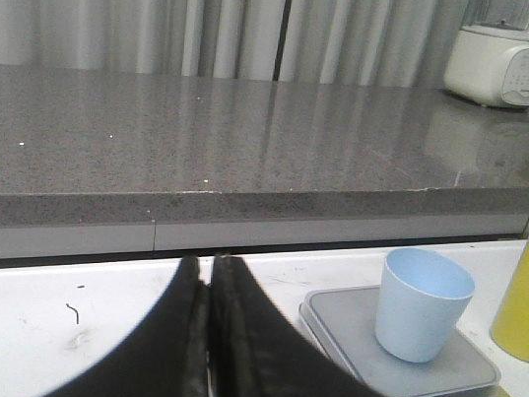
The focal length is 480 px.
the cup at (416,326) maximum length = 4.0 inches.
